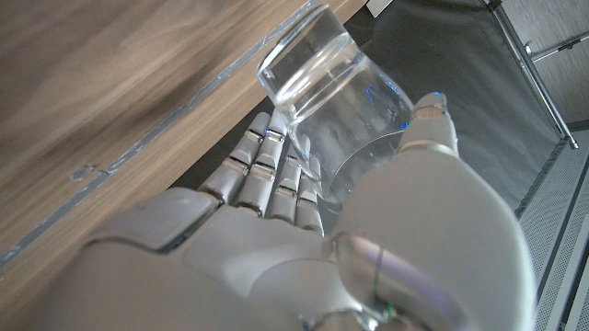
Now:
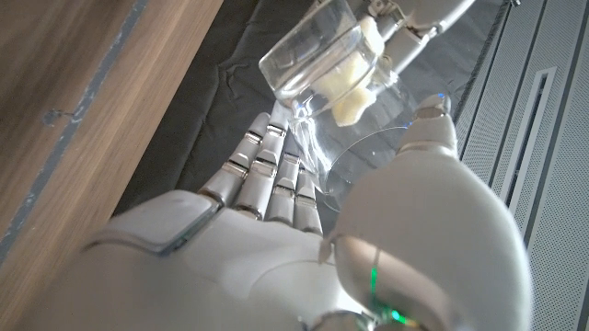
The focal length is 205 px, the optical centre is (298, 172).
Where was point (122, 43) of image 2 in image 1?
[193, 104]
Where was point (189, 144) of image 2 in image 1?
hidden
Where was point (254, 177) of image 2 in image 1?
moved
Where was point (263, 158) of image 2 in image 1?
moved
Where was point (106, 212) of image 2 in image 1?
hidden
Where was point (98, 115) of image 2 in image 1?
[137, 164]
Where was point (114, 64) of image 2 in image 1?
[176, 121]
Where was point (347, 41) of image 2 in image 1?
moved
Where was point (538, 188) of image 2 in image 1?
out of view
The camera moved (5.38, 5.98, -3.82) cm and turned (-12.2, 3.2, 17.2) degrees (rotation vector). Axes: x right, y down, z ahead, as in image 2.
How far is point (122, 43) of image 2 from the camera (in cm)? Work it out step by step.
In image 1: (193, 104)
Lens distortion: small, but non-square pixels can throw off triangulation
Estimated depth ≈ 21.6 cm
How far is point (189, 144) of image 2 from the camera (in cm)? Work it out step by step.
In image 1: hidden, so can't triangulate
Estimated depth ≈ 46.2 cm
